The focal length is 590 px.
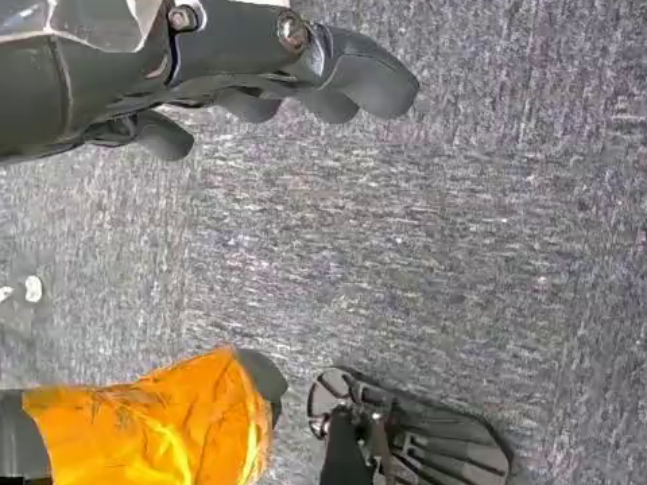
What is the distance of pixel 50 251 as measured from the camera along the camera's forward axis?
3.160 feet

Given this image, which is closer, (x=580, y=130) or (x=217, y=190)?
(x=580, y=130)

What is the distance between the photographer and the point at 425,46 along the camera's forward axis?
0.656 meters

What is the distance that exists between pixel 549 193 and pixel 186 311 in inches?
19.18

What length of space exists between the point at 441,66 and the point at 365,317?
0.927 ft

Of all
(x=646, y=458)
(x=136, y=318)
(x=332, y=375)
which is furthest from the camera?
(x=136, y=318)

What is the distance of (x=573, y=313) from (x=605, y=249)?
64mm

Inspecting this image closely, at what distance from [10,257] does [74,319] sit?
21.4 centimetres

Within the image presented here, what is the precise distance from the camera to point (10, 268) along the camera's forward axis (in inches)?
40.19

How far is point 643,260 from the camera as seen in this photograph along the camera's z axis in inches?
21.63

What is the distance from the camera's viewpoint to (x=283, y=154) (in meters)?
0.741

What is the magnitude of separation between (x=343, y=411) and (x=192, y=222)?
0.346m

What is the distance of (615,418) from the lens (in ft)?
1.815

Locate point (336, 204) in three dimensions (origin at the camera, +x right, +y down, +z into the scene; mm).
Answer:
(13, -45, 703)

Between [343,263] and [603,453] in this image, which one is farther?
[343,263]

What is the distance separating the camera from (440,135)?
0.644 m

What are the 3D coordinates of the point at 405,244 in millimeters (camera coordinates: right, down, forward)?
(87, 3, 658)

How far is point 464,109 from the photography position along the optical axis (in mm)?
633

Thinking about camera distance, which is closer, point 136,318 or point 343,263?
point 343,263

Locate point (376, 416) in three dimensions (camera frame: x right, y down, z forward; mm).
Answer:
(53, 178, 597)

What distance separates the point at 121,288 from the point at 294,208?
0.332m

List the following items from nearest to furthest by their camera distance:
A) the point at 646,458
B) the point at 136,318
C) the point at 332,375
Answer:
the point at 646,458 → the point at 332,375 → the point at 136,318

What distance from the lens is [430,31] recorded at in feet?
2.144
